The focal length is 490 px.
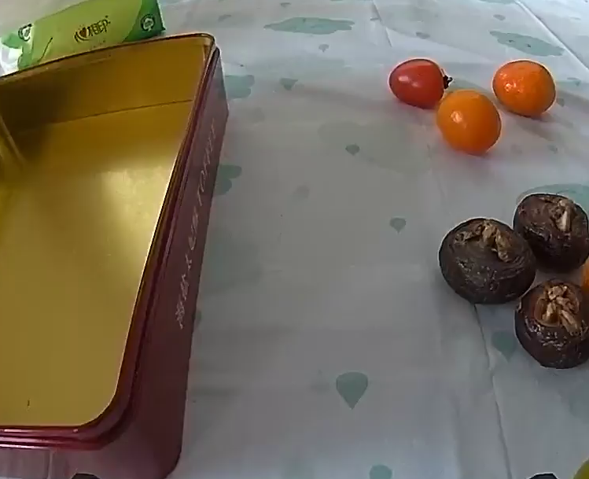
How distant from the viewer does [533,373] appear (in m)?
0.165

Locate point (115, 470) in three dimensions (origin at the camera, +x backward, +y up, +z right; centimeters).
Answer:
(-13.1, -6.9, -5.7)

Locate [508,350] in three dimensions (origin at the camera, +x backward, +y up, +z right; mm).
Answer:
(-173, -41, 84)

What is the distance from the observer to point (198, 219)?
206 millimetres

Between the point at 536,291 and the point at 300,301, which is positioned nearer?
the point at 536,291

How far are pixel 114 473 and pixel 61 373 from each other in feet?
0.200

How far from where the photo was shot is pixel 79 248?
22.3 centimetres

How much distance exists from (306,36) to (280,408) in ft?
0.995

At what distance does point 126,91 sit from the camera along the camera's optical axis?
279 millimetres

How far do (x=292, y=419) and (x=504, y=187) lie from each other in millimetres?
163

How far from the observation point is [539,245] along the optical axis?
0.630 ft

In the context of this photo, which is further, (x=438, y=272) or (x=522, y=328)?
(x=438, y=272)

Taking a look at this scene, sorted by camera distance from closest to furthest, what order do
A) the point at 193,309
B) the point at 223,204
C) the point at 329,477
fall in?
1. the point at 329,477
2. the point at 193,309
3. the point at 223,204

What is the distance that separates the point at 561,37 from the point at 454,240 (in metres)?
0.347

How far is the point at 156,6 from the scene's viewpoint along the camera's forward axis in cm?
37.8

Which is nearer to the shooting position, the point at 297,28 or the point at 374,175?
the point at 374,175

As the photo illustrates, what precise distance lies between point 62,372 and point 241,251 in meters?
0.093

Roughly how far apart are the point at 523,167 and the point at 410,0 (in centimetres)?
26.7

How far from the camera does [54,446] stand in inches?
4.41

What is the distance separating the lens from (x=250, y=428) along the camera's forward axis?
0.158 metres

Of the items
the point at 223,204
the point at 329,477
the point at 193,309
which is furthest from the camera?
the point at 223,204

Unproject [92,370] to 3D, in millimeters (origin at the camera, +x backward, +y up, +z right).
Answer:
(-176, -49, -81)

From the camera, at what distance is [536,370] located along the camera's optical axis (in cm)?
16.6
